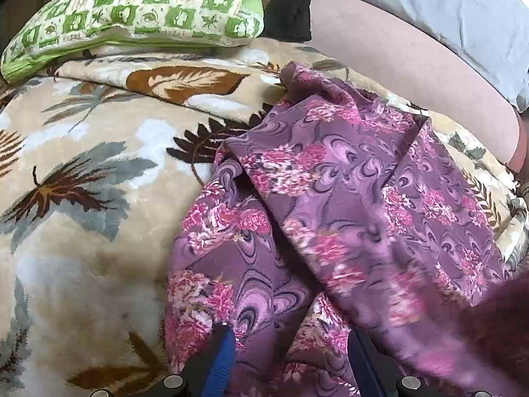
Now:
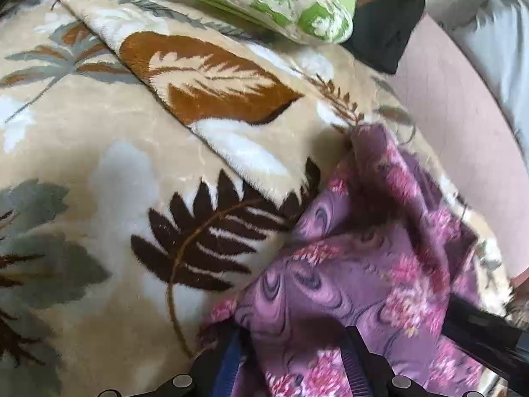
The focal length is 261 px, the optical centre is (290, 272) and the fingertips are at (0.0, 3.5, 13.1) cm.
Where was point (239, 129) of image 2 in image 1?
[212, 96]
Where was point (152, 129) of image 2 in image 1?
[163, 111]
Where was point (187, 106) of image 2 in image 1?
[179, 95]
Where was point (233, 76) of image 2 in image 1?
[200, 77]
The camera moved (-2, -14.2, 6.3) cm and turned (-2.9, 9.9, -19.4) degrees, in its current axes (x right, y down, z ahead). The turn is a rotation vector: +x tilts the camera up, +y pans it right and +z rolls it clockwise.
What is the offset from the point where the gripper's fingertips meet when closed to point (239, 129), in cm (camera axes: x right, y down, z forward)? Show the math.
Same point in image 1: (212, 96)
Lens distortion: too large to triangulate
Depth ≈ 15.4 cm
Right of the camera ≈ -3.4 cm
Down from the camera ≈ -9.6 cm
From the fingertips = (right, down, depth) − fingertips = (-3.4, -9.6, 15.4) − (0.0, 3.5, 13.1) = (-3.4, -13.1, 2.3) cm
Between the fingers? no
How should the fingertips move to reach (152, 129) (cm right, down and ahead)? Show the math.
Same point in image 1: (163, 111)
Lens distortion: too large to triangulate
Depth ≈ 12.8 cm
Right of the camera ≈ -8.6 cm
Down from the camera ≈ -8.9 cm
From the fingertips = (right, down, depth) − fingertips = (-8.6, -8.9, 12.8) − (0.0, 3.5, 13.1) = (-8.6, -12.4, -0.3) cm
Between the fingers? no
